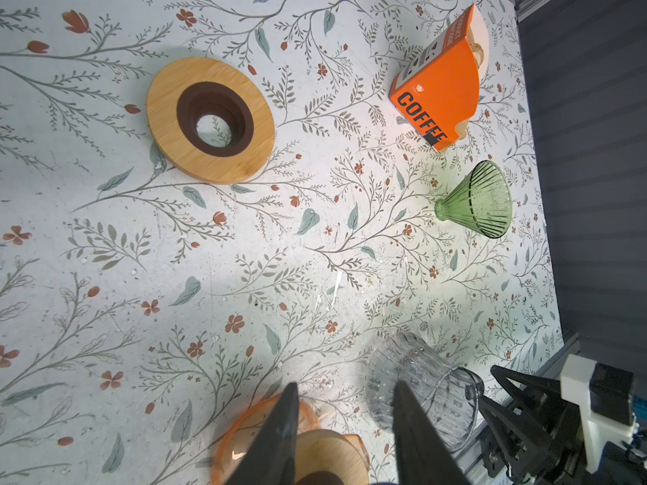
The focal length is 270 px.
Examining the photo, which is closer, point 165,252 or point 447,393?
point 165,252

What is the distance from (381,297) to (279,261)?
141 mm

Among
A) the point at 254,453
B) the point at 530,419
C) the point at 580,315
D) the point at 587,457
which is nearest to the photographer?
the point at 254,453

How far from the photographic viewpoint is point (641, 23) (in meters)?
0.44

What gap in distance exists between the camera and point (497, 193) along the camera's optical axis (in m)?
0.36

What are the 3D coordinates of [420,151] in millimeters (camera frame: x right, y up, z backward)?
(144, 125, -392)

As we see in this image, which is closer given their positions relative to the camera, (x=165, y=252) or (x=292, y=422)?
(x=292, y=422)

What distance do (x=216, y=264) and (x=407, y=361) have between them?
0.22 meters

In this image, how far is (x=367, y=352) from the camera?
1.086 ft

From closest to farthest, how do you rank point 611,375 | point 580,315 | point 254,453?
point 254,453, point 611,375, point 580,315

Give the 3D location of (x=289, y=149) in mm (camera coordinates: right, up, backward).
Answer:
(-36, 94, -299)

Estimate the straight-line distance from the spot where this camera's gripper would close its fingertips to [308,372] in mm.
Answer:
218

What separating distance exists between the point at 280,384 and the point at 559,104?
764mm

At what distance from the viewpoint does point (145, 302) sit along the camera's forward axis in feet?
0.77

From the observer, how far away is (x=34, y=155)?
0.694ft

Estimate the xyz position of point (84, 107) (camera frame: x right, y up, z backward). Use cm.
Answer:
(-18.3, 9.7, -22.6)

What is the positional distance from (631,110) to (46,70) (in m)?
0.83

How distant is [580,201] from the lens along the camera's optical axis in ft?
1.83

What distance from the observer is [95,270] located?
0.22 metres

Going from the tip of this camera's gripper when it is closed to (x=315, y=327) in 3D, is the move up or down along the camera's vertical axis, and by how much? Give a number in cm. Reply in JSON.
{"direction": "down", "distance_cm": 3.7}

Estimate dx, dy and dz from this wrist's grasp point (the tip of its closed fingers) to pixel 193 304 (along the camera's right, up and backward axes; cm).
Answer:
(-12.0, 0.0, -15.7)

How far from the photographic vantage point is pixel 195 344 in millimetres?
249

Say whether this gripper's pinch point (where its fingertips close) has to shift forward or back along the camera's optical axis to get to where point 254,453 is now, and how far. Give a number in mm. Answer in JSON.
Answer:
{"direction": "back", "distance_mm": 27}

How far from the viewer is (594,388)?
8.23 inches

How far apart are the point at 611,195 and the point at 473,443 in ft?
1.76

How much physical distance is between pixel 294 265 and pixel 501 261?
1.303ft
